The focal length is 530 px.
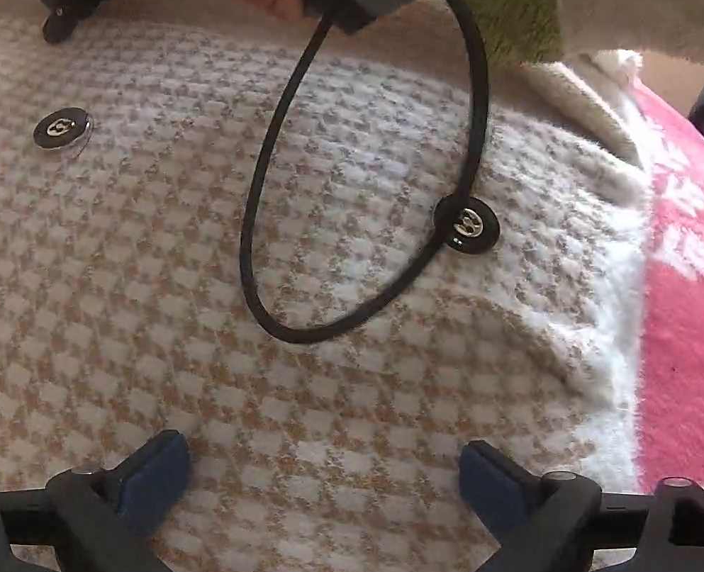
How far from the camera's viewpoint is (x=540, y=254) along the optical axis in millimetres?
181

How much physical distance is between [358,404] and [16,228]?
0.415 feet

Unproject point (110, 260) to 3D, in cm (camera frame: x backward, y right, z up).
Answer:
(-15.1, -7.3, 0.9)

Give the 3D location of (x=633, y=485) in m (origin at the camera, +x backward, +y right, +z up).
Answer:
(-0.144, 0.090, -0.061)

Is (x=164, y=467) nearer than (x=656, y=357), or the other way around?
(x=164, y=467)

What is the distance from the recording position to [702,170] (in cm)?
29.9

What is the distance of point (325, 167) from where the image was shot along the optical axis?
185 millimetres

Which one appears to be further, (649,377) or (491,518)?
(649,377)

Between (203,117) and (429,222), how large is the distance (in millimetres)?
93

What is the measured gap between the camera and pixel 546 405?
0.15 meters

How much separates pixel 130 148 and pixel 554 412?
0.547ft

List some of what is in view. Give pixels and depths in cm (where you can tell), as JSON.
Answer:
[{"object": "black cable", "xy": [477, 115]}, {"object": "pink blanket", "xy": [696, 354], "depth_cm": 19.4}, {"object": "beige-and-white houndstooth cardigan", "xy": [110, 298], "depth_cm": 14.5}]

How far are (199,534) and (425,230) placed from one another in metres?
0.12

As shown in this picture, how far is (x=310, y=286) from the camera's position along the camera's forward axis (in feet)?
0.51

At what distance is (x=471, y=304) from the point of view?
16.2cm

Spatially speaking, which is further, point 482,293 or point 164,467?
point 482,293

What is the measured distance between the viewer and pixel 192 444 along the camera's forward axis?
0.423ft

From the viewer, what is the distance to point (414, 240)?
0.17 m
